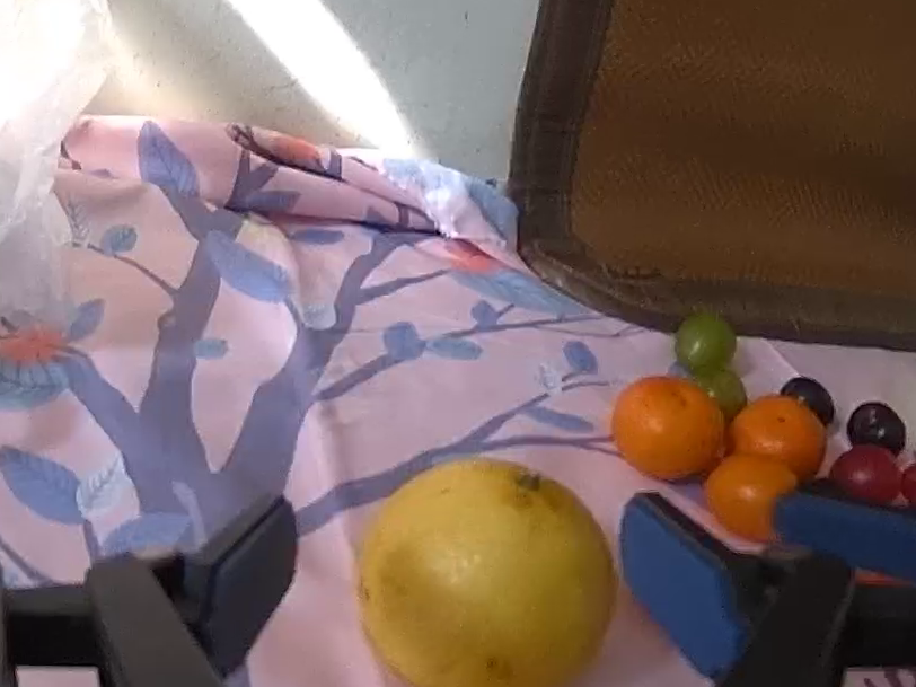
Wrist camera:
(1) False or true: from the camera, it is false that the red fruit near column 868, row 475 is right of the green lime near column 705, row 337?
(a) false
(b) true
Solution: a
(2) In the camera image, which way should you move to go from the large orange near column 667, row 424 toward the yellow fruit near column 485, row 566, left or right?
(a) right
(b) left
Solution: b
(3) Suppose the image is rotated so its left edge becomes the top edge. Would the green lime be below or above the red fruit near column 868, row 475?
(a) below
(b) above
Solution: b
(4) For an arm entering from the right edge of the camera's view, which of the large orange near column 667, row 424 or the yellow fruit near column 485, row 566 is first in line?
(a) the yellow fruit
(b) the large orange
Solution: b
